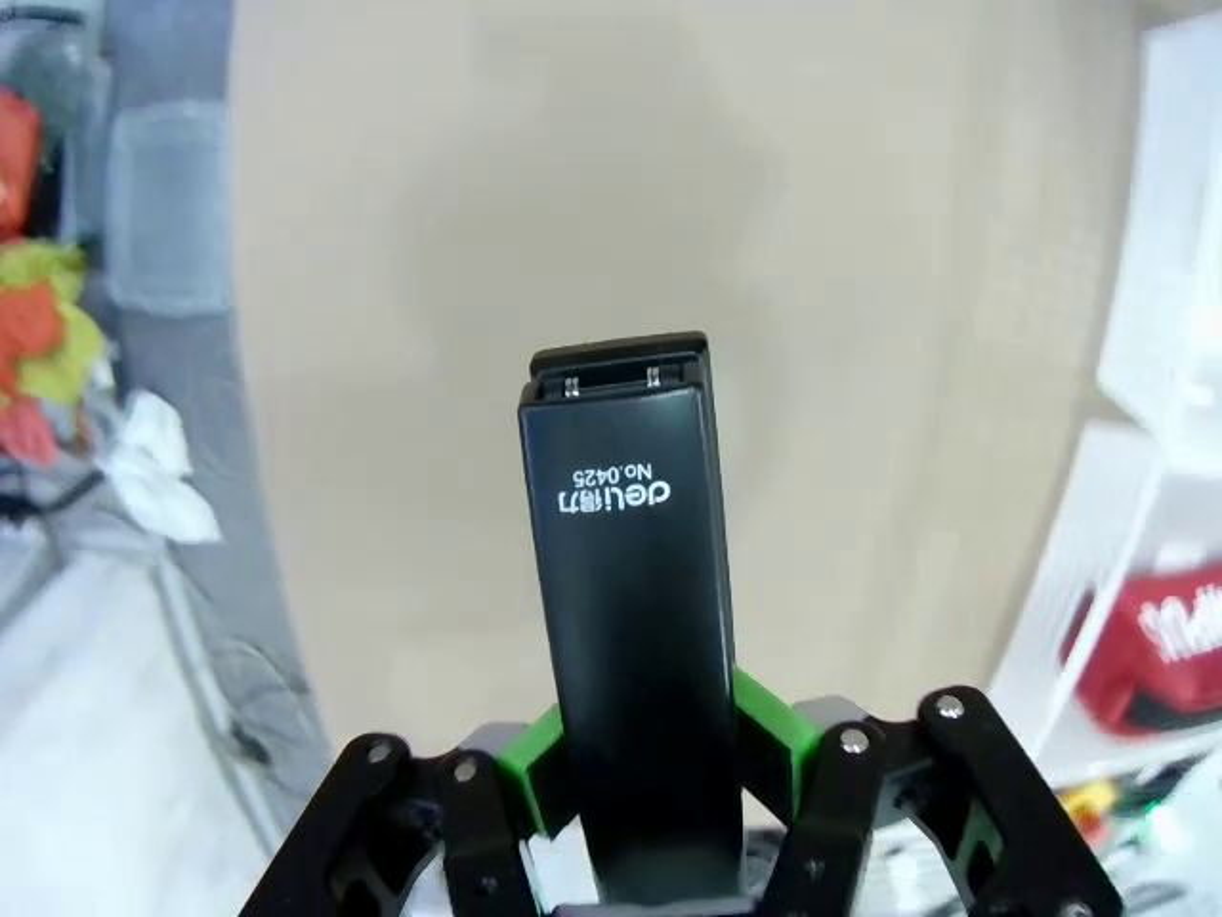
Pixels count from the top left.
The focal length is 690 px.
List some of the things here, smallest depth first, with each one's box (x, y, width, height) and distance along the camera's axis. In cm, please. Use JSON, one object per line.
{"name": "red bag", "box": [1077, 564, 145, 172], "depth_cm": 28.5}
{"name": "clear plastic container", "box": [59, 59, 54, 182], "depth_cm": 94.7}
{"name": "yellow cloth", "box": [0, 241, 105, 164], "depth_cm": 103.8}
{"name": "clear plastic container", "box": [105, 101, 128, 216], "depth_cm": 110.5}
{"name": "white cloth", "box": [97, 392, 124, 152], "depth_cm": 127.1}

